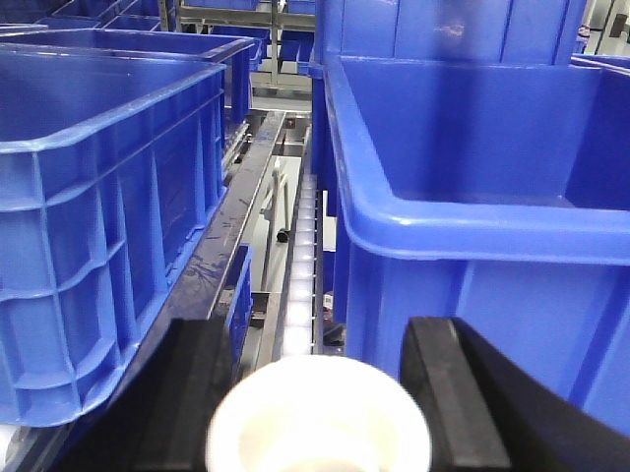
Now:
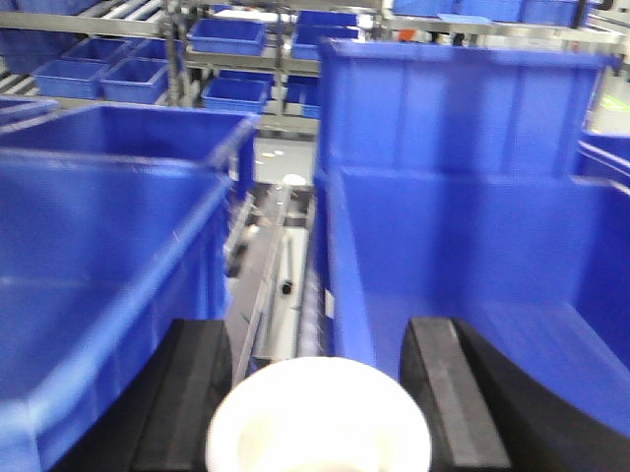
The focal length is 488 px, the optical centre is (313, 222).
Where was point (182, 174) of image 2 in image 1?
[176, 61]
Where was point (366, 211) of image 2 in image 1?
[363, 100]
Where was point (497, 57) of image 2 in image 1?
out of view
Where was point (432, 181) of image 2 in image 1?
[430, 67]
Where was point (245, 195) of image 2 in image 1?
[239, 121]
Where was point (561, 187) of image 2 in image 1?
[557, 72]
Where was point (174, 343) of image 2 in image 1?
on the gripper
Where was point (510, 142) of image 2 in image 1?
[507, 28]
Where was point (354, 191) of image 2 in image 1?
[351, 78]
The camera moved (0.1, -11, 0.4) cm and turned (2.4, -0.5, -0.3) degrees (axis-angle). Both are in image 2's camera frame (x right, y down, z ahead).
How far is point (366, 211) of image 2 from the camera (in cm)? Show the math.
Match in image 1: (363, 100)
Lens distortion: small
Without the rotation = (363, 100) rotated by (-2.4, 0.5, 0.3) degrees = (367, 122)
Disparity in y = 122 − 211 = -89 px
Pixels from centre = 122 − 222 = -100 px
Depth = (focal length × move down − pixels from centre × move ahead) / disparity = (488 × (-11) − (-100) × 0.4) / (-89) = (-5368 − (-40)) / (-89) = -5328 / (-89) = 59.9 cm
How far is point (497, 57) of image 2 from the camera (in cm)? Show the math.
Match in image 1: out of view, so can't triangulate
Estimated depth ≈ 56.5 cm
